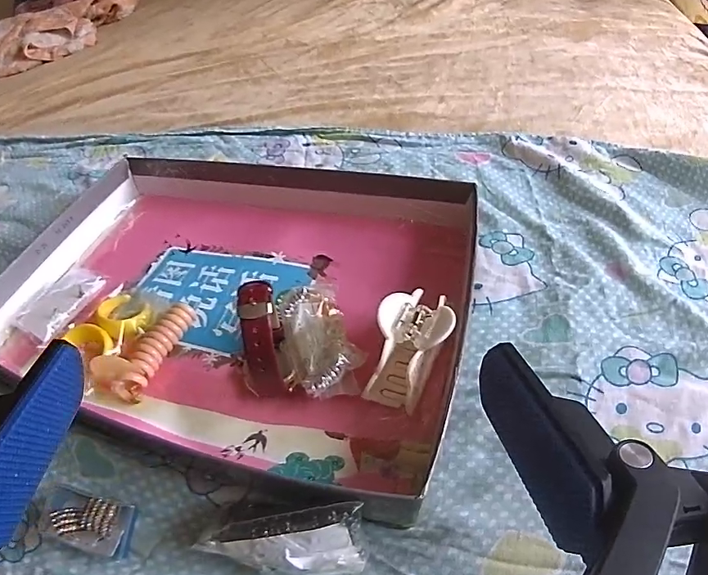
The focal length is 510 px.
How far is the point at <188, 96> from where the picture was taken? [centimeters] 57.1cm.
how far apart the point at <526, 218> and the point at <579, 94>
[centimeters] 26.0cm.
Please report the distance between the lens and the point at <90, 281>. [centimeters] 31.8cm.
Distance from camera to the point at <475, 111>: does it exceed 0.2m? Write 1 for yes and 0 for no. 1
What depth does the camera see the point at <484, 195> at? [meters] 0.383m.
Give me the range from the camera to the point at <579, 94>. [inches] 20.1in.
